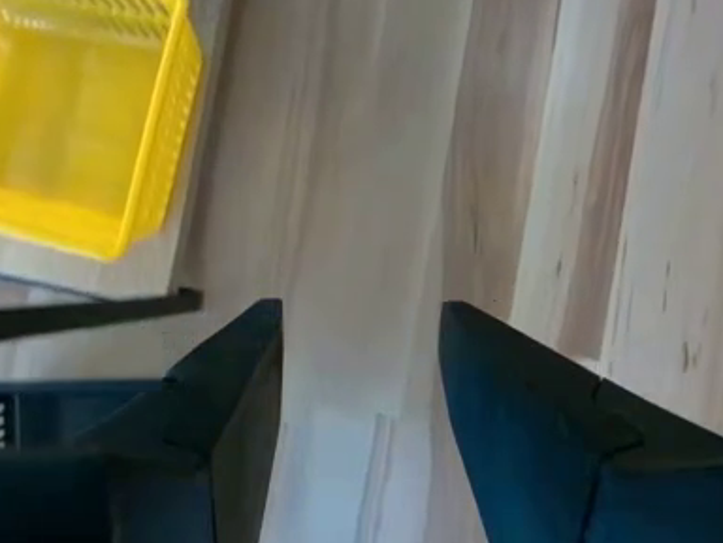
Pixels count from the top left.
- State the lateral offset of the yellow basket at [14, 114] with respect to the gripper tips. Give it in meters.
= left by 0.172
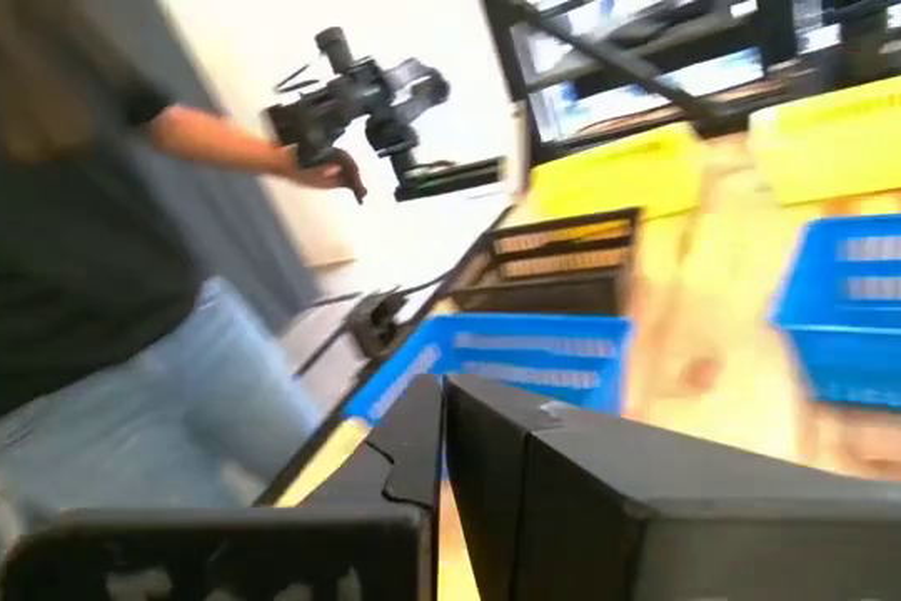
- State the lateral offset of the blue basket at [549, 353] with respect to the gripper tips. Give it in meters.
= right by 0.092
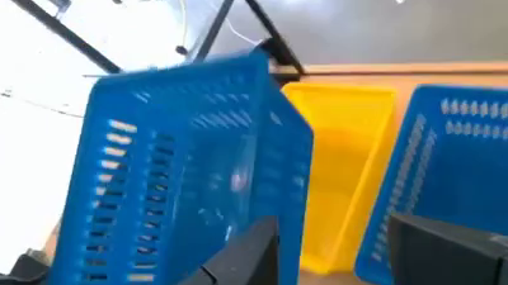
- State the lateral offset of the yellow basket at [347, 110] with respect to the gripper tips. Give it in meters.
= right by 0.037
